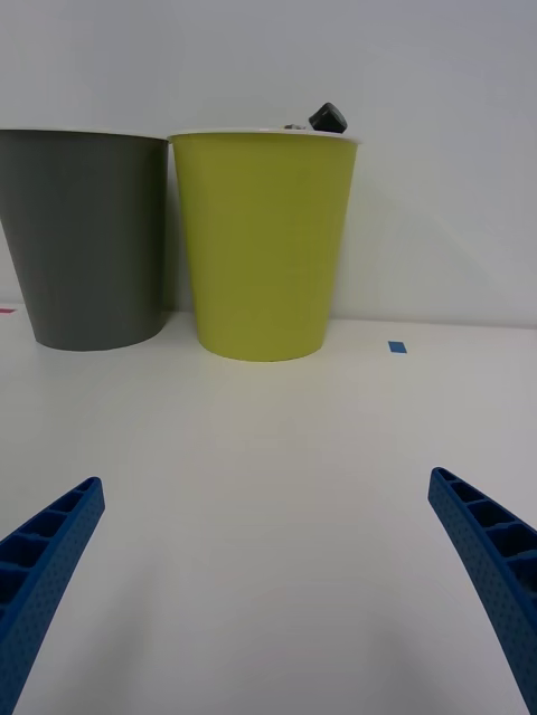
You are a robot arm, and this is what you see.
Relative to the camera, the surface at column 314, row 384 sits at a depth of forty-four centimetres.
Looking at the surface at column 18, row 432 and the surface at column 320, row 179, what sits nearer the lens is the surface at column 18, row 432.
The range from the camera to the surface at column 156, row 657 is nineteen centimetres.
